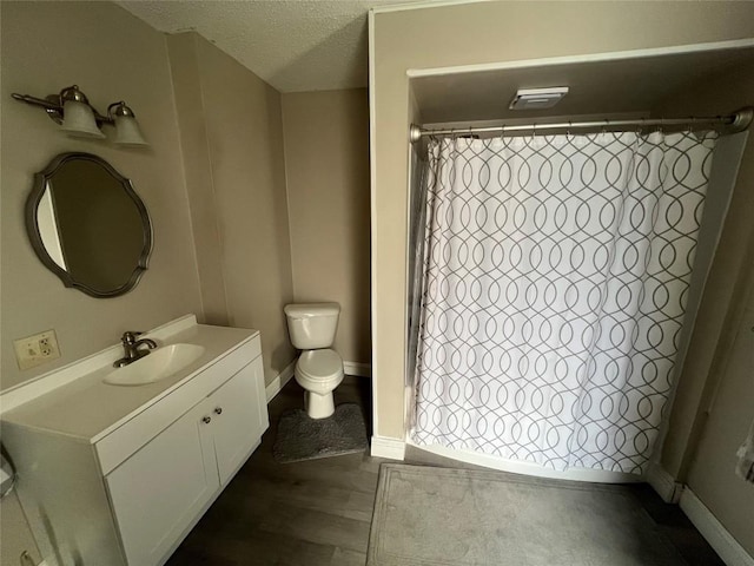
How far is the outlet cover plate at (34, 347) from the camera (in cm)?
112.3
